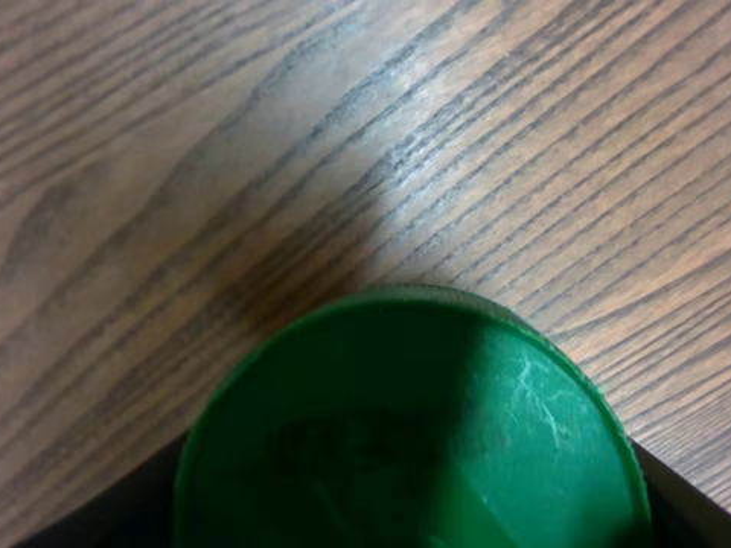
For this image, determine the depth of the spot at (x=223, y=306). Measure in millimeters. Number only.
158

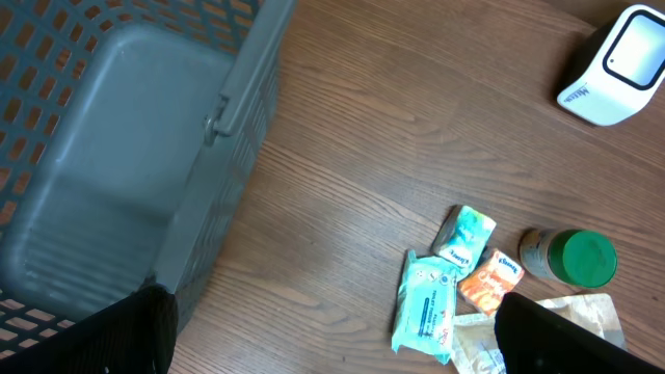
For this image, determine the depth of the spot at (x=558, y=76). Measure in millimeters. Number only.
495

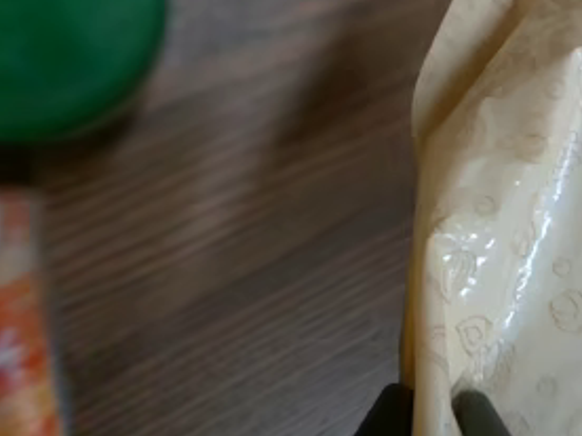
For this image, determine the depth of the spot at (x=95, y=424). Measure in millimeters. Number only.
242

